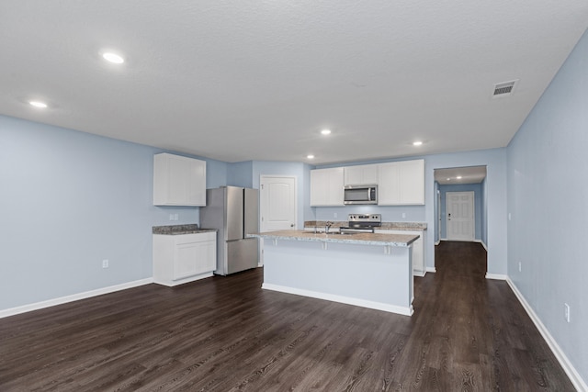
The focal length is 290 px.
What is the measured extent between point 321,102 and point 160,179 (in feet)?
11.0

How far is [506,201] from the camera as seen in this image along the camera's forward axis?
5094mm

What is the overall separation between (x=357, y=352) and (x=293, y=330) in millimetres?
730

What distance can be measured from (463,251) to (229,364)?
8224 millimetres

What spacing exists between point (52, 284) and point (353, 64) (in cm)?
454

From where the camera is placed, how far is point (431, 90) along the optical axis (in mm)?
2740

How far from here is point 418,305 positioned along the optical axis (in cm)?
386

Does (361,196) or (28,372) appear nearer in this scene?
(28,372)

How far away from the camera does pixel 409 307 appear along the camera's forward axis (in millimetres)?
3531

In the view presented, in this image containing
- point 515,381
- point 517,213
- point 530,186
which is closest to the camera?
point 515,381

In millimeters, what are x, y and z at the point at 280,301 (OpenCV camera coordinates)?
(-181, 1439, 3998)

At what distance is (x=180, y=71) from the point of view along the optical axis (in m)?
2.38

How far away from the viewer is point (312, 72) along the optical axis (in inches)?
94.2

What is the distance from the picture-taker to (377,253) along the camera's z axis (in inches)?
147

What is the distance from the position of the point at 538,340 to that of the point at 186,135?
4823 mm

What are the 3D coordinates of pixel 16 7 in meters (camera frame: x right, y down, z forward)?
(-1.54, -1.05, 1.63)

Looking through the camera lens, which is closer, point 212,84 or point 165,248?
point 212,84

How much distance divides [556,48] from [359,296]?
3.10 metres

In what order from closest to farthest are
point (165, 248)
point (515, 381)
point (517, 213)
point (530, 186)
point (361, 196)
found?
point (515, 381) < point (530, 186) < point (517, 213) < point (165, 248) < point (361, 196)

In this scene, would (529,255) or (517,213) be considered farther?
(517,213)

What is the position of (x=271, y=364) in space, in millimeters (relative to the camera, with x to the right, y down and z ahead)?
(-184, 1385, 2404)

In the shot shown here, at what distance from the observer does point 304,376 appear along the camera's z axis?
224 cm

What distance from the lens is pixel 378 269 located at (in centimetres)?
371
